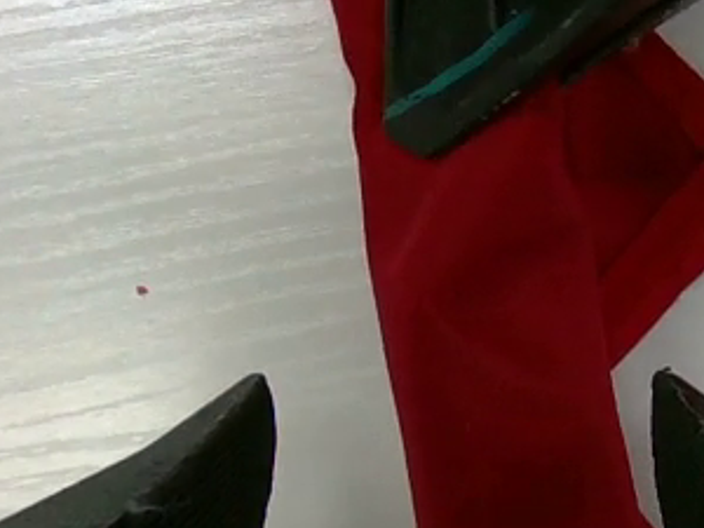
How far does the camera sit from point (106, 179)?
Answer: 18.5 cm or so.
How far do you reckon point (76, 327) is from point (667, 221)?
Answer: About 11.9 cm.
Estimate the distance that separates point (343, 158) and point (461, 470).
Answer: Close to 6.5 cm.
Determine whether point (397, 200) is located at a distance greater than 10 cm from the camera. (yes/no)
Answer: yes
Could you tell me how far apart point (174, 73) and point (106, 179) really are?
Answer: approx 2.4 cm
What's the depth to point (667, 221)?
Answer: Looks like 18.3 cm.
How far does the camera sit from point (174, 73)?
Answer: It's about 18.4 cm away.
